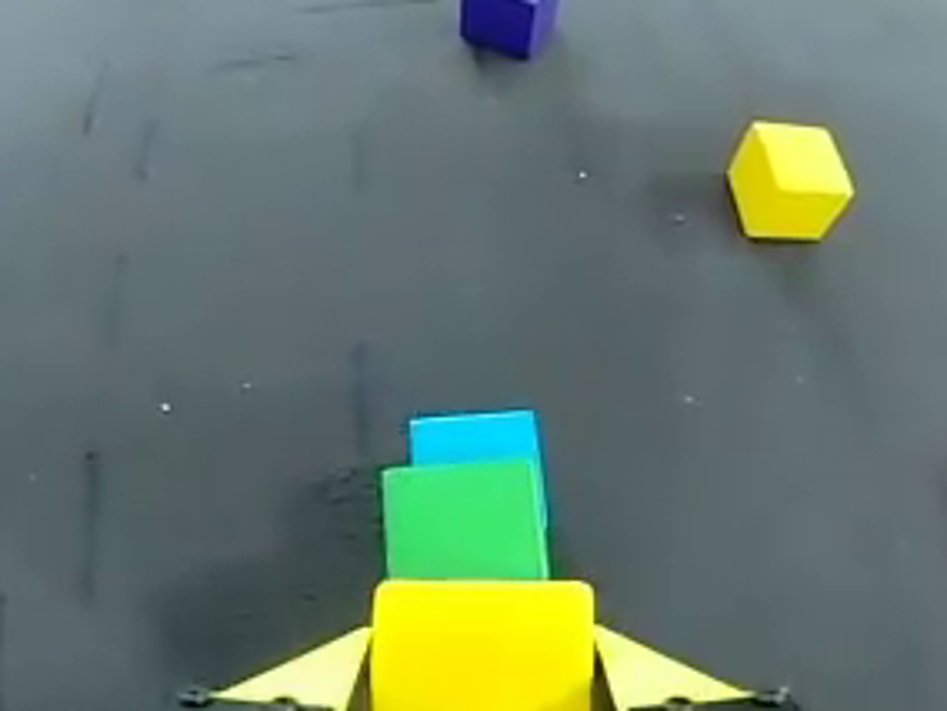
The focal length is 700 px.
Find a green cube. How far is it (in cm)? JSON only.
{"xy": [465, 522], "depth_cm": 13.0}
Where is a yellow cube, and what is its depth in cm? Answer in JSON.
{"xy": [481, 659], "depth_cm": 8.9}
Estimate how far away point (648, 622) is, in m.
0.180
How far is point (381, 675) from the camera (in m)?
0.090
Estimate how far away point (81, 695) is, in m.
0.162
